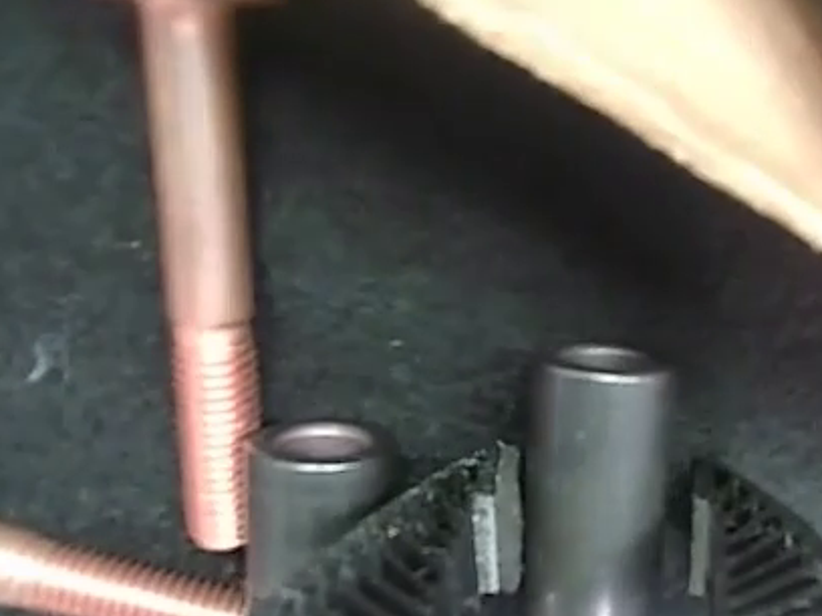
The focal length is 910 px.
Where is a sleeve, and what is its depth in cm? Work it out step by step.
Position in the image: (597, 496)
Endpoints: (525, 491), (663, 502)
Apparent size = √((663 - 525)² + (502 - 491)²) = 138 px
Physical size ≈ 1.8 cm
Depth = focal length · physical size / apparent size = 910 · 1.8 / 138 = 11.9 cm
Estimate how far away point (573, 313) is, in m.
0.121
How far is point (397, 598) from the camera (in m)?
0.099
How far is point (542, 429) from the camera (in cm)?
11.6
